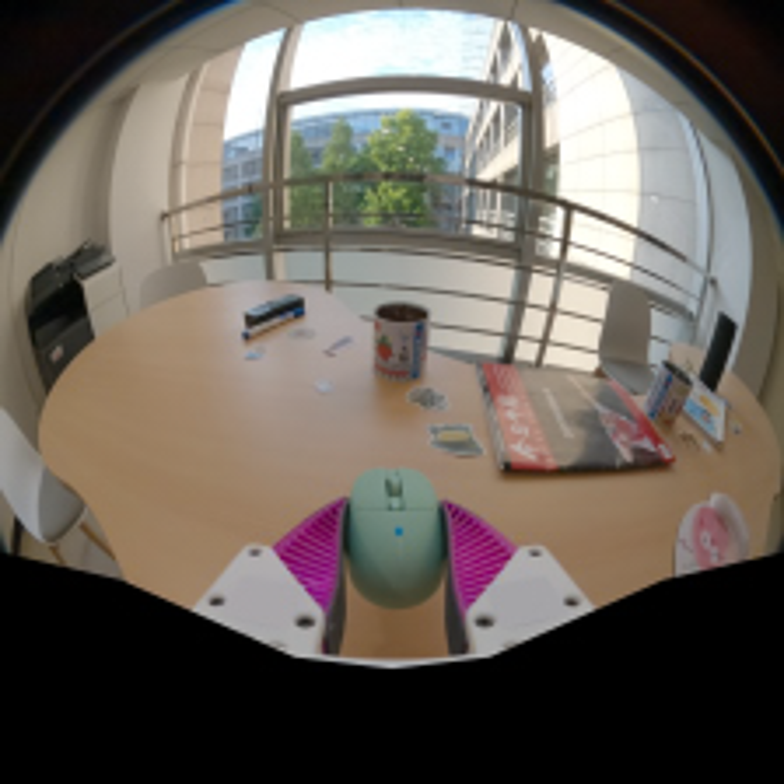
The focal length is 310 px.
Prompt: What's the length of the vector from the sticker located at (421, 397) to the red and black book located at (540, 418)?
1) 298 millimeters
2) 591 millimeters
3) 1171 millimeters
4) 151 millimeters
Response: 4

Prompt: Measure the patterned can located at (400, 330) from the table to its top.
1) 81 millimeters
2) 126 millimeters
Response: 1

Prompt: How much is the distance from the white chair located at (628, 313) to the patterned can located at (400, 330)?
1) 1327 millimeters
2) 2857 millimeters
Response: 1

